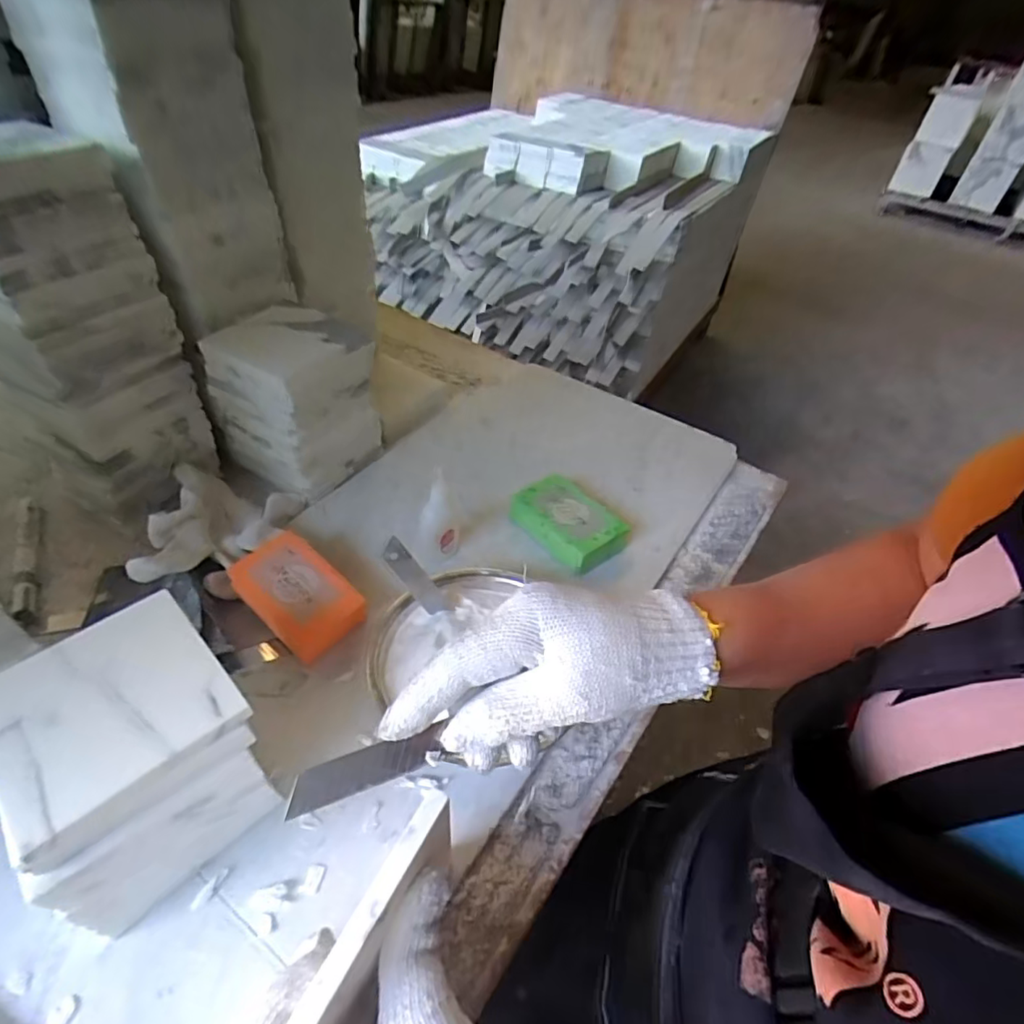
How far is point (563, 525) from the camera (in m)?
0.524
